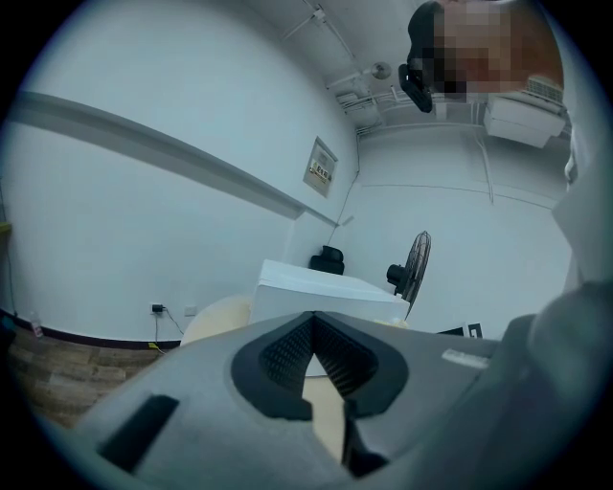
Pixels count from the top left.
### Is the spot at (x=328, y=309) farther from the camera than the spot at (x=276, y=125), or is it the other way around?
the spot at (x=276, y=125)

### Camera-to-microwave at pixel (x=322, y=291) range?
I'd say 32.6 cm.

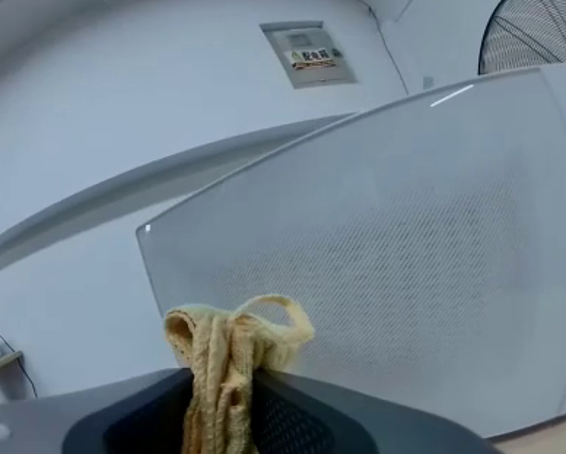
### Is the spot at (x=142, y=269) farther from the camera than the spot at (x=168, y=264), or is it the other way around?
the spot at (x=142, y=269)

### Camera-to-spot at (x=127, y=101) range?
I'd say 92.7 cm.

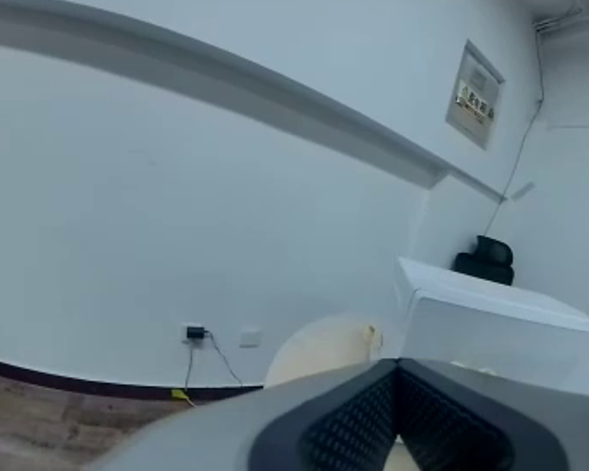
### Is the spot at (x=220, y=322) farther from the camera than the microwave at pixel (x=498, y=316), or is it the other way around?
the spot at (x=220, y=322)

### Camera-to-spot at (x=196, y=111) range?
I'd say 99.8 cm.

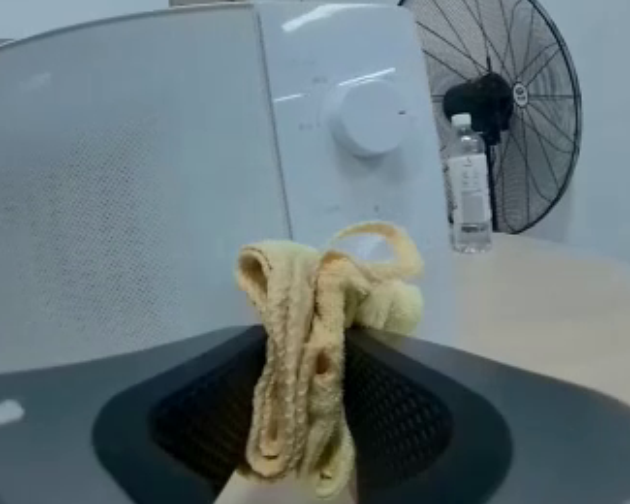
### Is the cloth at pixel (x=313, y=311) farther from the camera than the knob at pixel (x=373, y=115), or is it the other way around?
the knob

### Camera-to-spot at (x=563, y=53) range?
I'd say 52.9 cm.

